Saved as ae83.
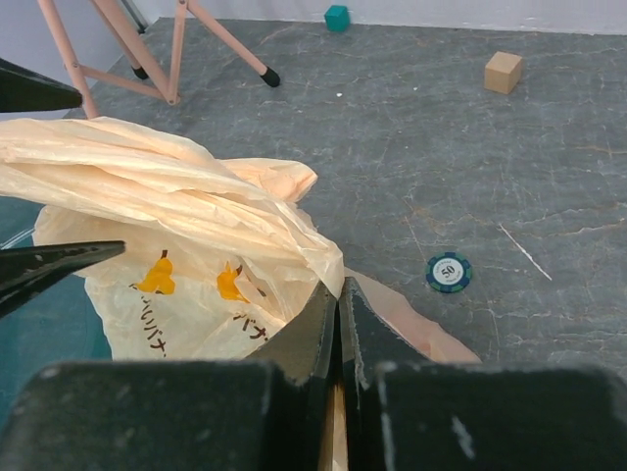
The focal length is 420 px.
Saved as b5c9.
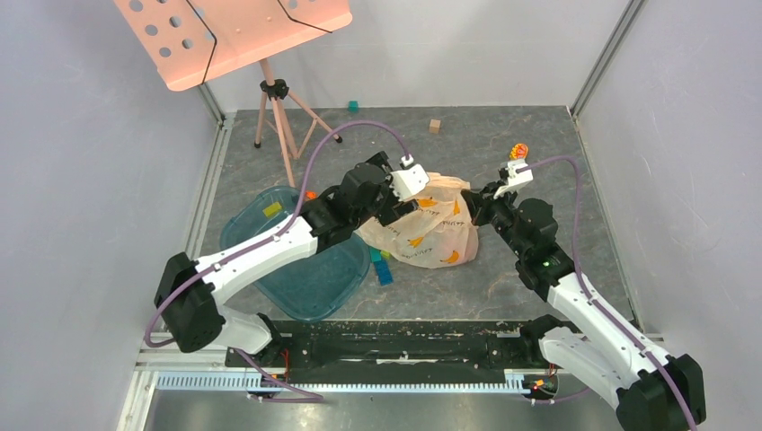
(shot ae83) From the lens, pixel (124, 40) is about 0.532 metres away.
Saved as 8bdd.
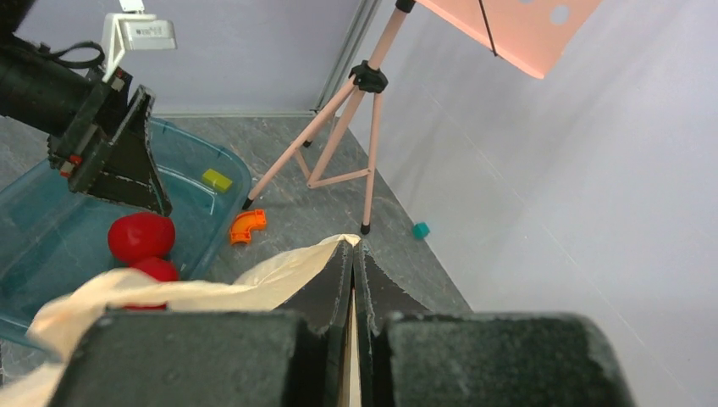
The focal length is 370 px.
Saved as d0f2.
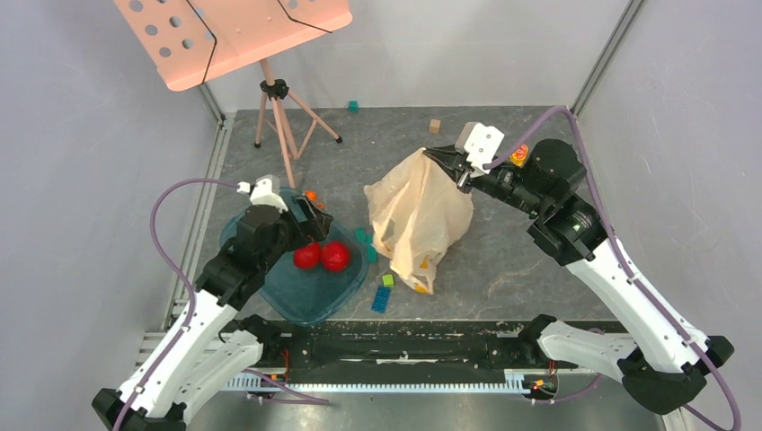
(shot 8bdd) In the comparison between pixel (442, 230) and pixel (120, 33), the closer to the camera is pixel (120, 33).
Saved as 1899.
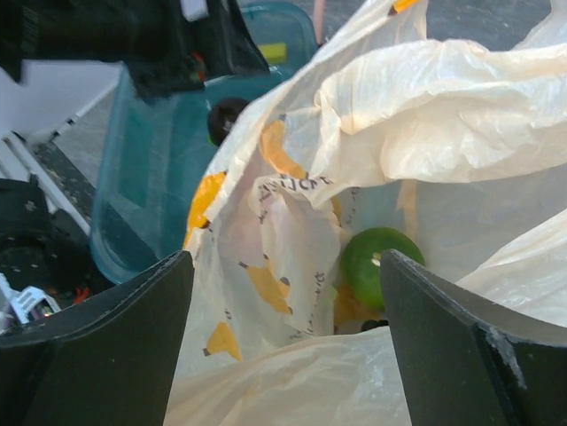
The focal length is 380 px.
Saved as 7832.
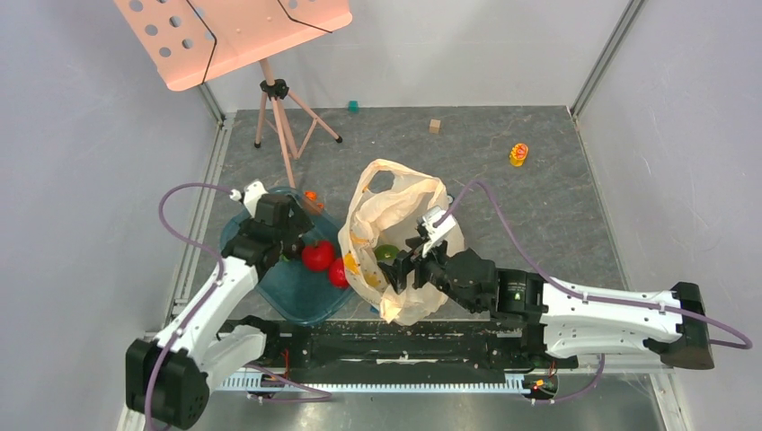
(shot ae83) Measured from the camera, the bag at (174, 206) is 0.140 metres away.
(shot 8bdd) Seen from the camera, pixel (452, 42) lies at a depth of 0.711 metres.
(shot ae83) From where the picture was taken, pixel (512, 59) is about 0.448 metres away.
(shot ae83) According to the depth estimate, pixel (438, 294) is 0.364 metres from the camera.
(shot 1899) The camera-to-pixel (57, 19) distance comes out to 0.238 metres.
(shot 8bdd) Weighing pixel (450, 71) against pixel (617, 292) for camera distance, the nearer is pixel (617, 292).
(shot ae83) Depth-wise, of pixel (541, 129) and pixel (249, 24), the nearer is pixel (541, 129).
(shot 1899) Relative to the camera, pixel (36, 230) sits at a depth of 0.348 metres.
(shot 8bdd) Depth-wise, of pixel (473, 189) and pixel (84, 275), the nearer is pixel (84, 275).
